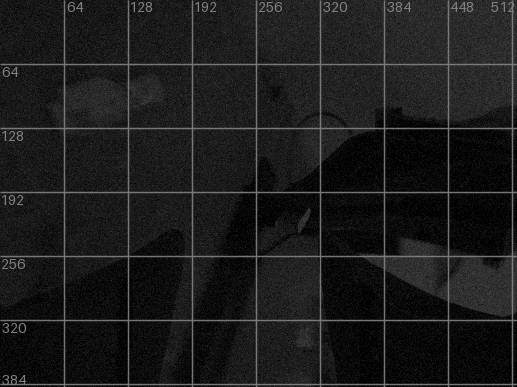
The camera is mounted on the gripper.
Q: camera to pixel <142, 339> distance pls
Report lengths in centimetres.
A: 10.0
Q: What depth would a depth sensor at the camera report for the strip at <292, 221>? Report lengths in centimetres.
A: 19.4
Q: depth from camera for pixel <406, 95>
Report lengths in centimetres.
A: 68.4
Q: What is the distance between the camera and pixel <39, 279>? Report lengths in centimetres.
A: 28.9
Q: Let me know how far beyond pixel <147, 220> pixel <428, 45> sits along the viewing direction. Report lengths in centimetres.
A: 19.6
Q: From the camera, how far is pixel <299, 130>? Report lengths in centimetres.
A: 83.3
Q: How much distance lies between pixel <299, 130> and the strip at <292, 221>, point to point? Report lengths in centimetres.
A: 66.5
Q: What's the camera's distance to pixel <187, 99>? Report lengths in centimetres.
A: 46.4
